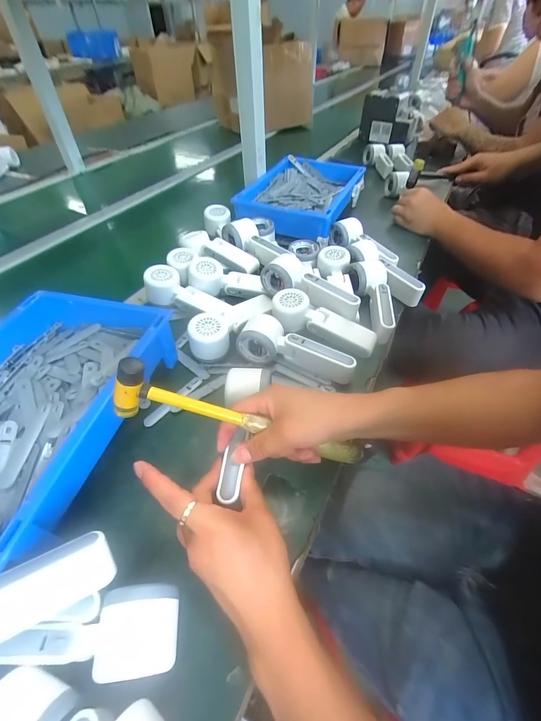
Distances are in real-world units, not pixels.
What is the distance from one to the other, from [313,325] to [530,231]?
1029 millimetres

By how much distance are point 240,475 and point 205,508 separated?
0.06 metres

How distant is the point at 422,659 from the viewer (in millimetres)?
335

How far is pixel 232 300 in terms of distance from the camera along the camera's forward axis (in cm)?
57.7

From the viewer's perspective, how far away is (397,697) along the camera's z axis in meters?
0.33

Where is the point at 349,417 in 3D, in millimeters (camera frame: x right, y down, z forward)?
(77, 56, 311)

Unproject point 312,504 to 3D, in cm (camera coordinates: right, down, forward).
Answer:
(4.5, 15.4, 34.5)

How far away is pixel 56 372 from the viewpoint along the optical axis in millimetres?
407

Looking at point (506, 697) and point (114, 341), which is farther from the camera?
point (114, 341)

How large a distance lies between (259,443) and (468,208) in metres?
1.33

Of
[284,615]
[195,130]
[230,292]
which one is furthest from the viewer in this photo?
[195,130]

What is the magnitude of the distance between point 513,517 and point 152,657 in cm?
42.5

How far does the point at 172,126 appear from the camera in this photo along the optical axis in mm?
2153

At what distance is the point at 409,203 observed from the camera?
2.366 ft

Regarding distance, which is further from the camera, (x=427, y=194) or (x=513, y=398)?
(x=427, y=194)

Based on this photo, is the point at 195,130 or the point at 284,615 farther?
the point at 195,130

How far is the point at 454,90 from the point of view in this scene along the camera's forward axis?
1.13m

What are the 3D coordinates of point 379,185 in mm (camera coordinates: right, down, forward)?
(333, -536, 982)

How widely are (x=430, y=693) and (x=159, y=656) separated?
0.28 m

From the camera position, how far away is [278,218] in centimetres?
64.2

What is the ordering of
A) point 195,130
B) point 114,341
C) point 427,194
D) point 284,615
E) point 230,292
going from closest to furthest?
point 284,615
point 114,341
point 230,292
point 427,194
point 195,130

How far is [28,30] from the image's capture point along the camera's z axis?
76.5cm

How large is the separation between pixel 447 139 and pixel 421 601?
135.2 cm
